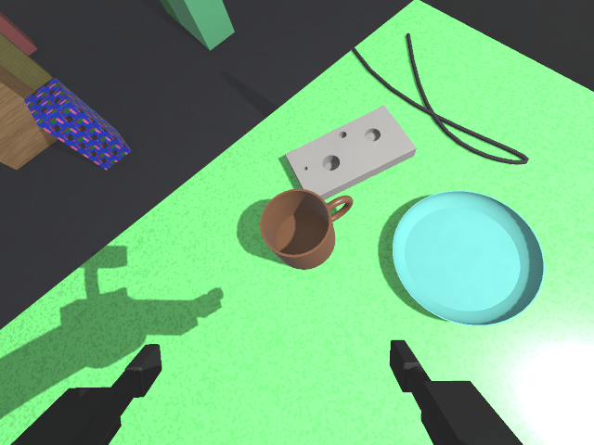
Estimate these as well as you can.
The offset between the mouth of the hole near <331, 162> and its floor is 0.02 metres.
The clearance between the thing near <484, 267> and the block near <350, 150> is 0.07 metres.
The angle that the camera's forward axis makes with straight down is 23°.
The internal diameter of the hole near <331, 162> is 0.03 metres.
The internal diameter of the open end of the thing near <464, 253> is 0.17 metres.
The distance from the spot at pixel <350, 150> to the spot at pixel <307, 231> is 0.14 metres.
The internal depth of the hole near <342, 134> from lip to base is 0.01 metres.
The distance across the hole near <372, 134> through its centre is 0.02 metres.
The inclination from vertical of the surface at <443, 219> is 90°.
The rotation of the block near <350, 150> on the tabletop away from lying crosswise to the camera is 24°.
